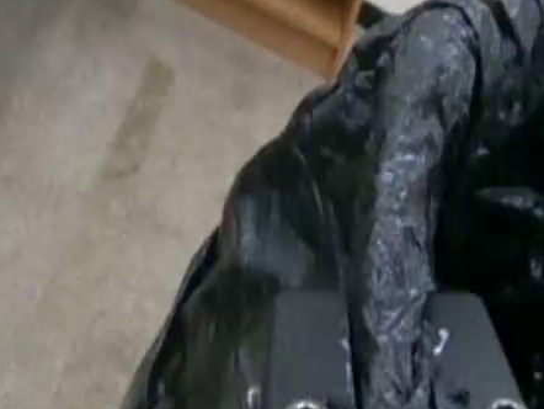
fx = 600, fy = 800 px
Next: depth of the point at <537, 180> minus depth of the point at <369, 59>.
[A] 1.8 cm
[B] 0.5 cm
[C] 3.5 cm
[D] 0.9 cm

C

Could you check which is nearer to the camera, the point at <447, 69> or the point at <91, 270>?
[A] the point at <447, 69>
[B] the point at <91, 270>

A

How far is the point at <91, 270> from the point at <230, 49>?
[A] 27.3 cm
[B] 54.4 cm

B

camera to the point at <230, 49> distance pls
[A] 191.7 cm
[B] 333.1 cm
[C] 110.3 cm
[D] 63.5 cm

C

